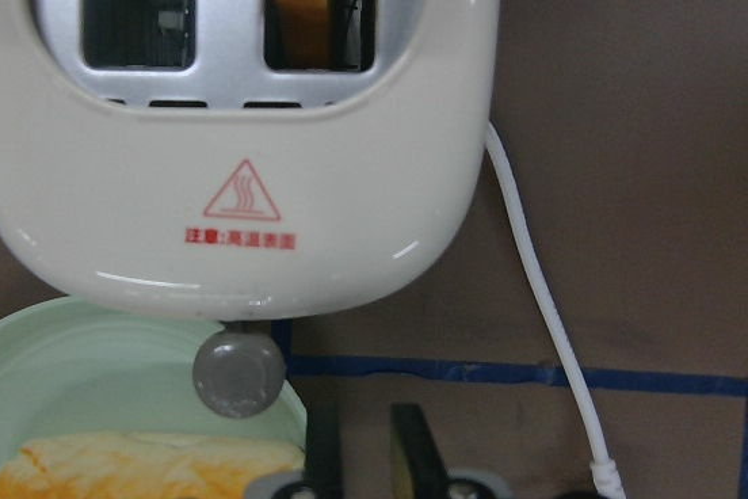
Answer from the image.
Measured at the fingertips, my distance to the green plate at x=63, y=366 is 189 millimeters.
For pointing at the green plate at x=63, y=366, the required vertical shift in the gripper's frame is down.
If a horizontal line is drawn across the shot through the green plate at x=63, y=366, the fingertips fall below it.
